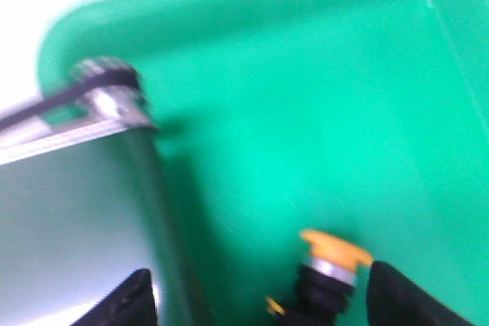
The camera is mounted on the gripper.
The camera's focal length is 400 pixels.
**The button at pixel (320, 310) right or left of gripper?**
right

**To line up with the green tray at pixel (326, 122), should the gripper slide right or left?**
right

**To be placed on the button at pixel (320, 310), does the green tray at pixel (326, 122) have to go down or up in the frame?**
down

